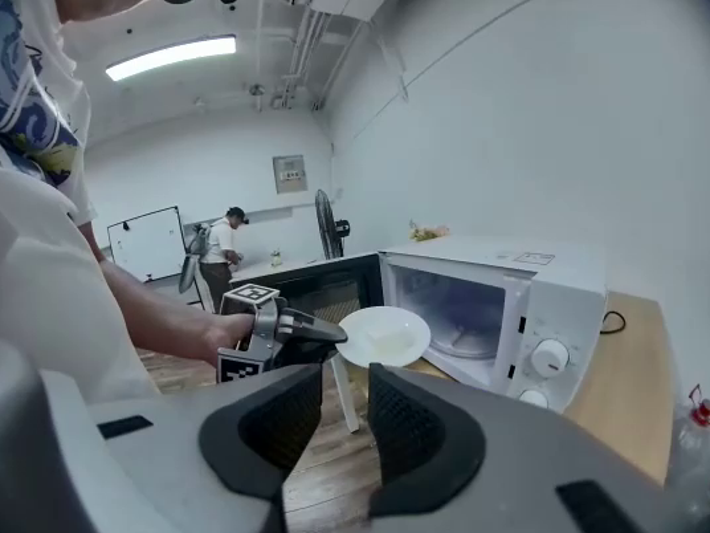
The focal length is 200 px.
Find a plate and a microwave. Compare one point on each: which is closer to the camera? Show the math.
Plate: pixel (392, 337), depth: about 29.4 cm
Microwave: pixel (513, 313), depth: about 21.6 cm
Depths: 21.6 < 29.4
Closer: microwave
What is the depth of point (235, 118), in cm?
211.5
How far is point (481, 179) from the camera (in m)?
0.94
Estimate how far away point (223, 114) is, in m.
2.04
